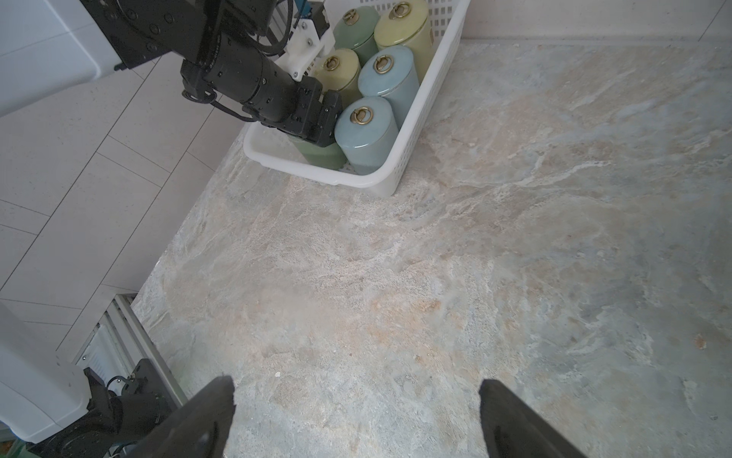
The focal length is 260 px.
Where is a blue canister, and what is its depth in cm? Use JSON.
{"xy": [366, 130], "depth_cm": 32.9}
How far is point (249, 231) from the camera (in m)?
0.507
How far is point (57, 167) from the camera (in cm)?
47.3
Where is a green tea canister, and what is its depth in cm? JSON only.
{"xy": [325, 155], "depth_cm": 40.3}
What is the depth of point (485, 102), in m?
0.383
